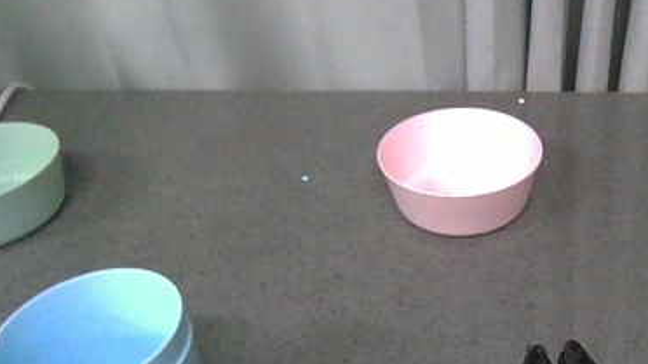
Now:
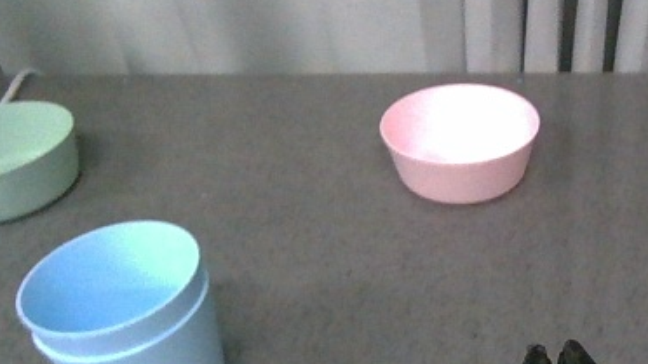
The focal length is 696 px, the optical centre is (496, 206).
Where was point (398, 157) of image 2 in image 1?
[395, 187]
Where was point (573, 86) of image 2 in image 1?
[577, 106]
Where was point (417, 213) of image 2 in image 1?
[414, 245]
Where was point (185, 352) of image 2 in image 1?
out of view
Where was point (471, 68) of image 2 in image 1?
[471, 86]
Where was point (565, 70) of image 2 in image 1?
[568, 89]
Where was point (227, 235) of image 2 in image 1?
[217, 267]
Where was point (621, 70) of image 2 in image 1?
[626, 90]
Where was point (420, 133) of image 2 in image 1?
[418, 161]
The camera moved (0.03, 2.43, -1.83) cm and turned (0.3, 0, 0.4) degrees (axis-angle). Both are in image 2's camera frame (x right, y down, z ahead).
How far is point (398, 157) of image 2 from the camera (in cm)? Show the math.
In image 1: (395, 187)
Lens distortion: small
With the camera's turn undone = (395, 187) rotated by (-0.3, 0, -0.4) degrees = (395, 191)
Parallax in y = 191 - 157 = 34 px
Pixels from centre = 191 - 206 = -15 px
Depth = (focal length × move down - pixels from centre × move ahead) / parallax = (696 × 2.43 - (-15) × (-1.83)) / 34 = (1691.28 - 27.45) / 34 = 1663.83 / 34 = 48.9 cm
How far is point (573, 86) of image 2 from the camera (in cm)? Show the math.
In image 1: (577, 106)
Lens distortion: small
With the camera's turn undone = (577, 106) rotated by (-0.3, 0, -0.4) degrees = (576, 109)
Parallax in y = 109 - 86 = 23 px
Pixels from centre = 109 - 206 = -97 px
Depth = (focal length × move down - pixels from centre × move ahead) / parallax = (696 × 2.43 - (-97) × (-1.83)) / 23 = (1691.28 - 177.51) / 23 = 1513.77 / 23 = 65.8 cm
